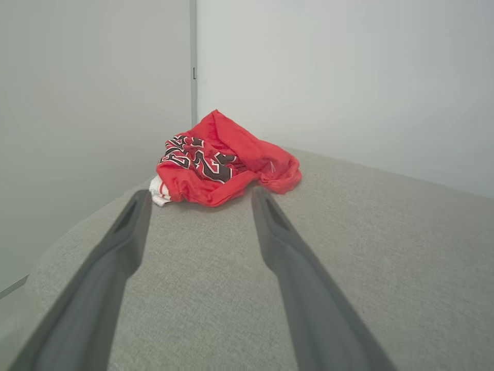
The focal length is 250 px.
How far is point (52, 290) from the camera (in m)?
0.258
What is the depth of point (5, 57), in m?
0.446
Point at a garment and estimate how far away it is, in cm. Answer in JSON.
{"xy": [215, 158], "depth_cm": 36.7}
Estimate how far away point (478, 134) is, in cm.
51.5
